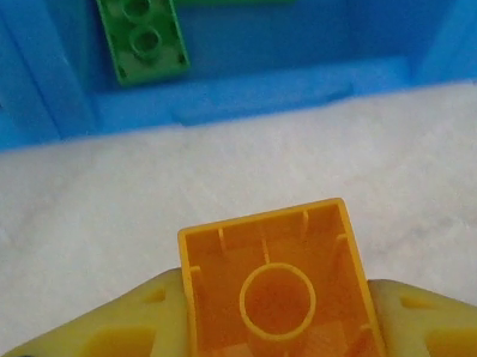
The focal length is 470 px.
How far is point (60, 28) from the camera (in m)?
0.13
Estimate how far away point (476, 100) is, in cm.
27.2
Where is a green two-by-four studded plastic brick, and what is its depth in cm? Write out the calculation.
Location: (133, 0)
Opposite edges: (105, 34), (175, 16)
Size in pixels = √((175 − 105)² + (34 − 16)²) = 72 px
Real size ≈ 3.1 cm
Distance = focal length × real size / size in pixels = 470 × 3.1 / 72 = 20.2 cm
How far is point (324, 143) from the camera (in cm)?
24.9
